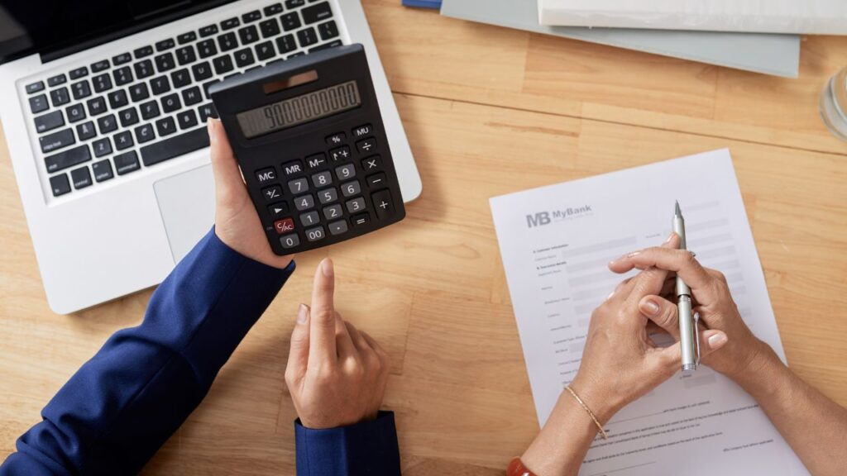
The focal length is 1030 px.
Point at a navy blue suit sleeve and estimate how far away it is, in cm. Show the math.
Position in the image: (349, 449)
Opposite edges: (297, 453), (397, 445)
Span in pixels = sqrt((397 - 297)^2 + (453 - 445)^2) = 100 px
True span ≈ 8.4 cm
Depth = focal length * true span / span in pixels = 1030 * 8.4 / 100 = 86.5 cm
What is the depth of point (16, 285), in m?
0.913
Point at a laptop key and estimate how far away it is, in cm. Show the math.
Position in the image: (174, 146)
Opposite edges: (141, 158), (208, 135)
Span in pixels = sqrt((208 - 141)^2 + (158 - 135)^2) = 71 px
True span ≈ 6.1 cm
Depth = focal length * true span / span in pixels = 1030 * 6.1 / 71 = 88.5 cm
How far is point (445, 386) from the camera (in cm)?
90.2
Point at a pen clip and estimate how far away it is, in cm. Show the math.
Position in the image: (696, 335)
Opposite edges: (696, 312), (698, 366)
Span in pixels = sqrt((698 - 696)^2 + (366 - 312)^2) = 54 px
True span ≈ 4.5 cm
Depth = focal length * true span / span in pixels = 1030 * 4.5 / 54 = 85.8 cm
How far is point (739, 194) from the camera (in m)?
0.919
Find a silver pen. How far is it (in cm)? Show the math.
Position in the image: (685, 307)
Opposite edges: (677, 202), (692, 369)
Span in pixels = sqrt((692 - 677)^2 + (369 - 202)^2) = 168 px
True span ≈ 13.9 cm
Depth = focal length * true span / span in pixels = 1030 * 13.9 / 168 = 85.2 cm
